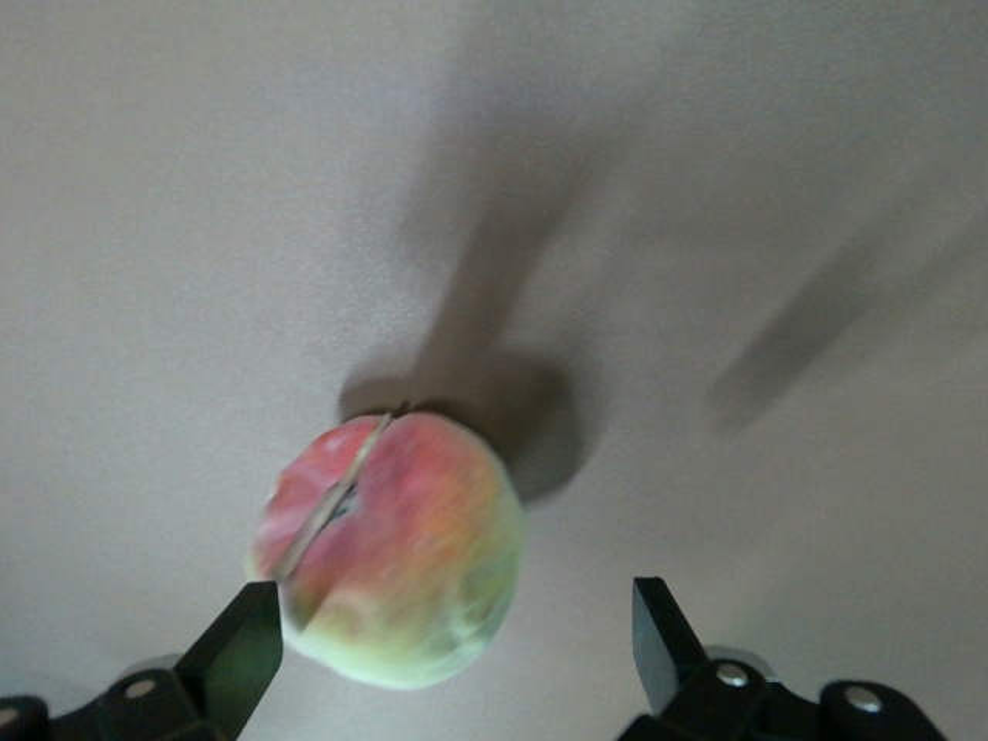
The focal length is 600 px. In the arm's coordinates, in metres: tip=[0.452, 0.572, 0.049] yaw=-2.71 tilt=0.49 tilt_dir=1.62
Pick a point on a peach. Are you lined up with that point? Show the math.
Peach: at (392, 548)
Spot straight below the gripper: (458, 590)
Gap right in the image ≈ -0.013 m
Gap up in the image ≈ 0.026 m
Image right, in the arm's axes = (cos(yaw), sin(yaw)) = (cos(-2.71), sin(-2.71)) = (-0.908, -0.418)
Image up, in the arm's axes = (-sin(yaw), cos(yaw)) = (0.418, -0.908)
Move = gap right × image right + gap up × image up = -0.013 × (-0.908, -0.418) + 0.026 × (0.418, -0.908) = (0.023, -0.018) m
New position = tip + move = (0.452, 0.572) + (0.023, -0.018) = (0.475, 0.554) m
Distance to move = √(0.023² + (-0.018)²) = 0.029 m
Lined up (within 0.02 m)? 0.029 ≥ 0.02, so no
